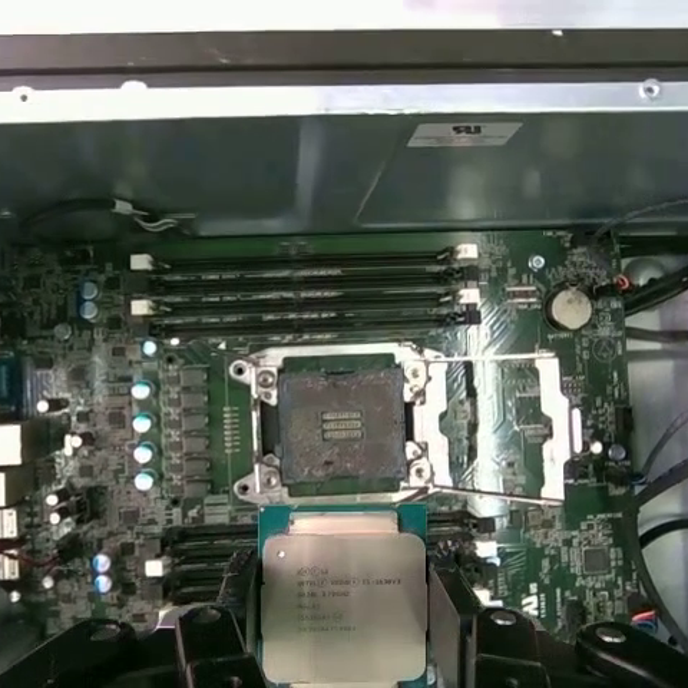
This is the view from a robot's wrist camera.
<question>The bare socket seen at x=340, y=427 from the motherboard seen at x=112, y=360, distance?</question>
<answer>It comes to 11.2 centimeters.</answer>
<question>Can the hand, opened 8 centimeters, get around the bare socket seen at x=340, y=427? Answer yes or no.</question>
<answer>yes</answer>
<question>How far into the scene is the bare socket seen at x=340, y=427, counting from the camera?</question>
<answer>Close to 26.8 centimeters.</answer>
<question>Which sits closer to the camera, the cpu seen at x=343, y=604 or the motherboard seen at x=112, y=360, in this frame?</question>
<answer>Looks like the cpu.</answer>
